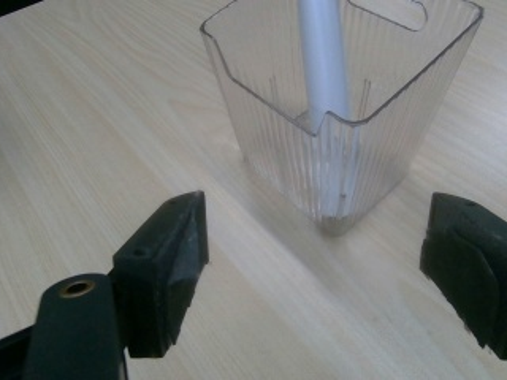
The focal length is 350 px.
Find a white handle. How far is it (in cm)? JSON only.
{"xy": [324, 54], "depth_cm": 18.3}
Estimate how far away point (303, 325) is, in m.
0.194
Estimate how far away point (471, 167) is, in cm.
25.0
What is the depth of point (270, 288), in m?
0.207
